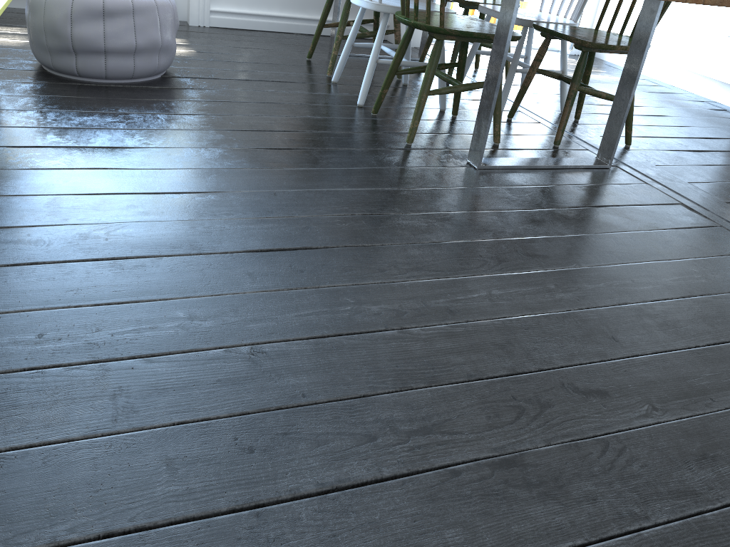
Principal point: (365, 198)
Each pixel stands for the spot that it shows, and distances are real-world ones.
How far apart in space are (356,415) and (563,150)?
185 cm

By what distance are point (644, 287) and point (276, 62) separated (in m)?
2.29

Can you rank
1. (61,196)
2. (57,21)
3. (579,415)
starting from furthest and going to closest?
(57,21) → (61,196) → (579,415)

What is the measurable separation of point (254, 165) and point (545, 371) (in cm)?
113

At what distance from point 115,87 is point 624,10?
3.73 meters

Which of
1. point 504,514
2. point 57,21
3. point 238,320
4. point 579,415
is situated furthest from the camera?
point 57,21

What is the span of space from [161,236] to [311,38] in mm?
2806

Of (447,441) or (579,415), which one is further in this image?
(579,415)

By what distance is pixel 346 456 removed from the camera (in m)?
0.98

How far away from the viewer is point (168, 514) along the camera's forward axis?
84 cm

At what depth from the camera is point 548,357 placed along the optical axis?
4.22ft

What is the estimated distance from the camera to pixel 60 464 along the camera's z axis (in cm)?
89

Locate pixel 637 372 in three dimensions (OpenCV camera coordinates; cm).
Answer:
(56, 36, 128)

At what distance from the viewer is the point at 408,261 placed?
157 centimetres

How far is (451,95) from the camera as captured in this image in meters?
3.20

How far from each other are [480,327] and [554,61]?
12.0ft

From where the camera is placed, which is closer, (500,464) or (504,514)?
(504,514)

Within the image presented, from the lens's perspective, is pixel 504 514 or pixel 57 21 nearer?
pixel 504 514

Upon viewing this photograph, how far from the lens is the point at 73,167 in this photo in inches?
70.8

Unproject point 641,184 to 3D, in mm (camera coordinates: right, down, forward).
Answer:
(1041, -55, 2360)

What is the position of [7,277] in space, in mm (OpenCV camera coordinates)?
(-728, 160, 1278)

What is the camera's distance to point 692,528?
3.11 feet

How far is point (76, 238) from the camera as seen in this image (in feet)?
4.73
